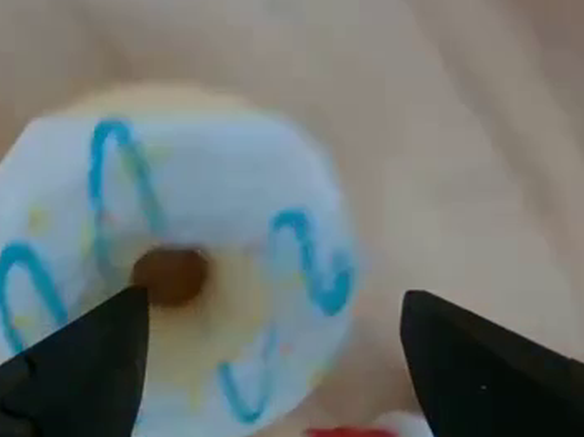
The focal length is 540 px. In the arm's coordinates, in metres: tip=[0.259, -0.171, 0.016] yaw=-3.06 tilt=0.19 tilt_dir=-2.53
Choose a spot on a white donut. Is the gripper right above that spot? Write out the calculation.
White donut: pixel (161, 325)
Spot straight below the gripper: (248, 258)
Gap right in the picture ≈ -0.024 m
Gap up in the picture ≈ -0.007 m
Picture right, in the arm's axes = (cos(yaw), sin(yaw)) = (cos(-3.06), sin(-3.06)) = (-0.997, -0.082)
Picture up, in the arm's axes = (-sin(yaw), cos(yaw)) = (0.082, -0.997)
Move = gap right × picture right + gap up × picture up = -0.024 × (-0.997, -0.082) + (-0.007) × (0.082, -0.997) = (0.023, 0.009) m
Goal = tip + move = (0.259, -0.171) + (0.023, 0.009) = (0.282, -0.162) m
Length of the move = √(0.023² + 0.009²) = 0.025 m
Lined up (within 0.02 m)? 0.025 ≥ 0.02, so no
